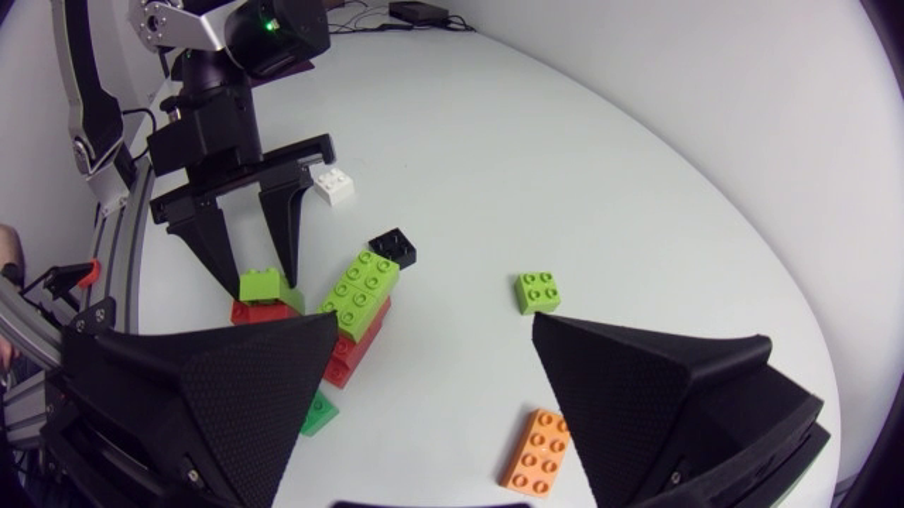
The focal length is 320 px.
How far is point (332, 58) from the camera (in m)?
0.642
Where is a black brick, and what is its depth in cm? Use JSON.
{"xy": [393, 247], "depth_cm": 27.8}
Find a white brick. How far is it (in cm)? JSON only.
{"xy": [332, 184], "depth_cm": 32.2}
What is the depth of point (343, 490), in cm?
16.3
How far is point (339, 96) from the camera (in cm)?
50.3
